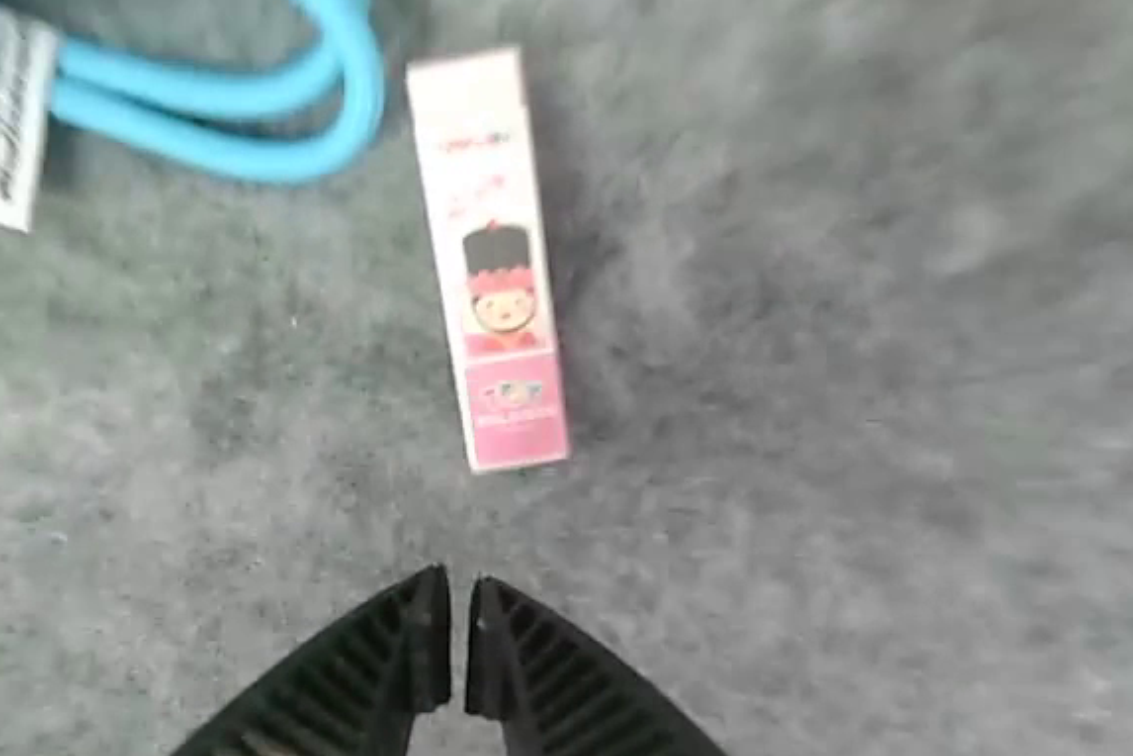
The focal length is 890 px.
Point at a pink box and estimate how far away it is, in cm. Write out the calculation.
Position in the image: (473, 127)
Edges: (462, 57), (522, 466)
Span in pixels = √((522 − 462)² + (466 − 57)²) = 413 px
Actual span ≈ 5.9 cm
Depth = focal length × actual span ÷ span in pixels = 890 × 5.9 ÷ 413 = 12.7 cm
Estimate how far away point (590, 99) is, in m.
0.136
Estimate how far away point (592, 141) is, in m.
0.138
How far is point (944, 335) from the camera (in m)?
0.151
